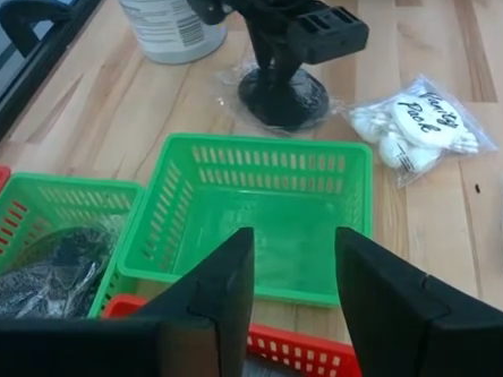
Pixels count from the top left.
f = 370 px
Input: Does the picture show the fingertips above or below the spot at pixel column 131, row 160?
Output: below
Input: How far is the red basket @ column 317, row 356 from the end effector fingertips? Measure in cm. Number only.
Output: 12
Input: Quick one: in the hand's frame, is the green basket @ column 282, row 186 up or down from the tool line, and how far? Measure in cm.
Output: down 5
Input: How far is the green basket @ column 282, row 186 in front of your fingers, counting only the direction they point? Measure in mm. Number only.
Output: 183
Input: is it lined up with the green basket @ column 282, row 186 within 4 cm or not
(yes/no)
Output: no
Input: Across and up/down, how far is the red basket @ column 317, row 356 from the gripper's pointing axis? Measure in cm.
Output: right 2 / down 10
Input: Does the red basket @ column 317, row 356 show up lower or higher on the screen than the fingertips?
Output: lower
